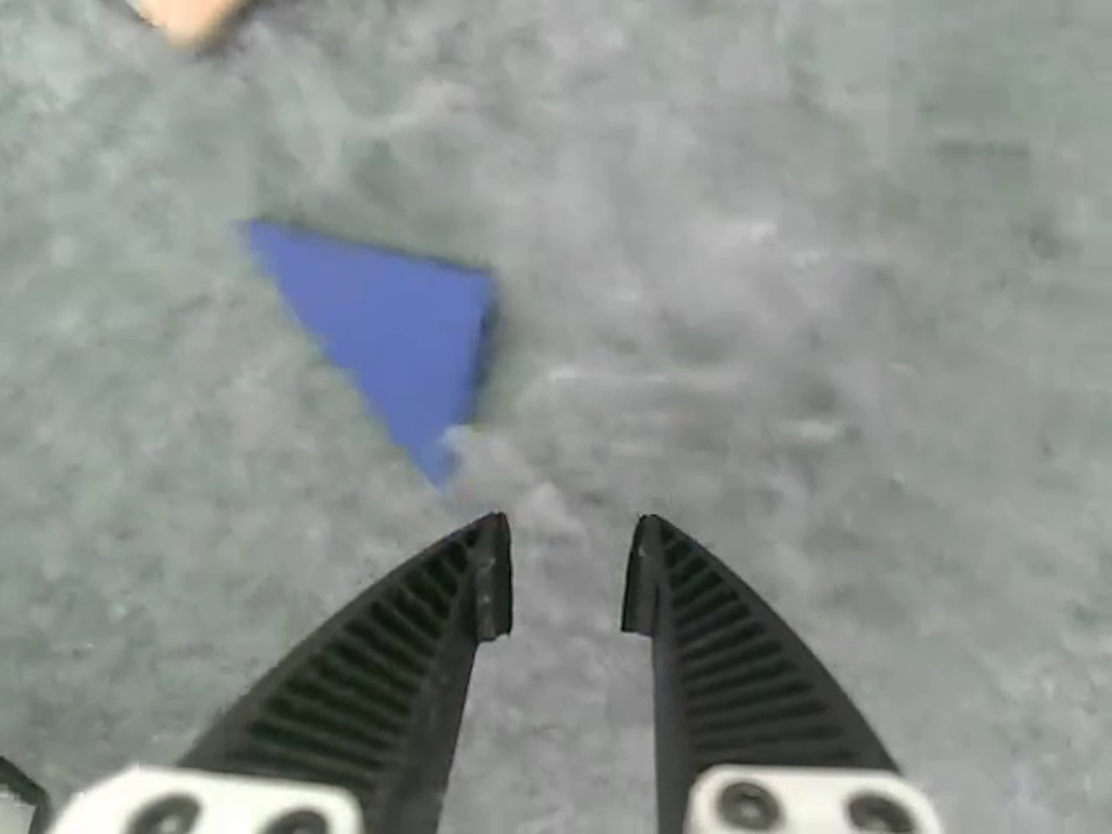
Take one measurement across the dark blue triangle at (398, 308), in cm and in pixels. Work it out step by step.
Real size ≈ 3.2 cm
Edges: (333, 361), (454, 265)
Size in pixels = sqrt((454 - 333)^2 + (361 - 265)^2) = 154 px
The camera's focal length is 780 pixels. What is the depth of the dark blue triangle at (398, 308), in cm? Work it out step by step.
Depth = focal length * real size / size in pixels = 780 * 3.2 / 154 = 16.2 cm
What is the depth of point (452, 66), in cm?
14.8
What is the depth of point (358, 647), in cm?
9.5
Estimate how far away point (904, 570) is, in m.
0.20
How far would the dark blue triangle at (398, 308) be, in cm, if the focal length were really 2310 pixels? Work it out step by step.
Depth = focal length * real size / size in pixels = 2310 * 3.2 / 154 = 48.0 cm
